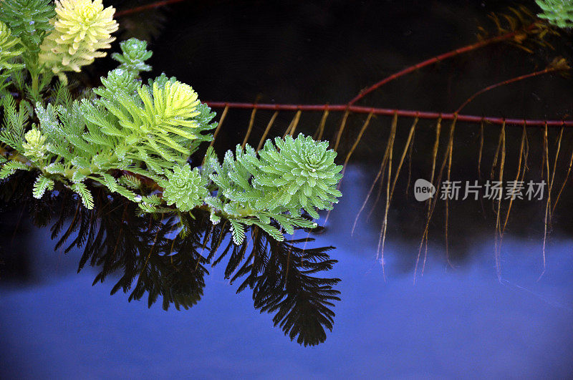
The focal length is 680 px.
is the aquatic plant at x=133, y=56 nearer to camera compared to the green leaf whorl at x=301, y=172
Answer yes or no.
No.
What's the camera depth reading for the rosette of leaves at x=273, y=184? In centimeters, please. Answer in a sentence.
I'd estimate 43.9 centimetres.
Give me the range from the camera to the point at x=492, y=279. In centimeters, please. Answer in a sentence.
I'd estimate 46.5 centimetres.
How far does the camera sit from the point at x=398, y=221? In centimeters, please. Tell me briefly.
Around 49.2 centimetres.
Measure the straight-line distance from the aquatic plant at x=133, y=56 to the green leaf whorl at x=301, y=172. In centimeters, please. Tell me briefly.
About 17.7 centimetres.
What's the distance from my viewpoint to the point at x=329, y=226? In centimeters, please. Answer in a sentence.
I'd estimate 48.6 centimetres.
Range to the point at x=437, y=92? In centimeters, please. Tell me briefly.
Maybe 54.2 centimetres.
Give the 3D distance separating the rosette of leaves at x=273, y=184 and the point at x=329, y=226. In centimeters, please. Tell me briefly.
approx 6.8 centimetres
